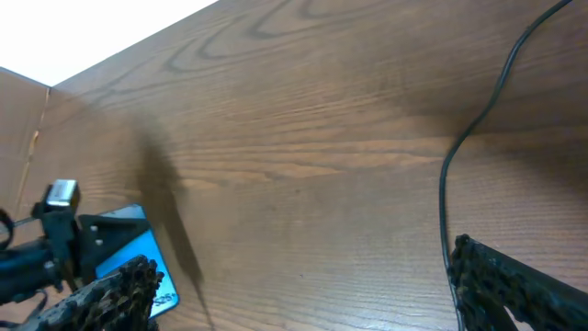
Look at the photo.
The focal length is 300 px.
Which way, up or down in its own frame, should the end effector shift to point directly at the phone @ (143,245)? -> down
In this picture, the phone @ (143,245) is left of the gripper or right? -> left
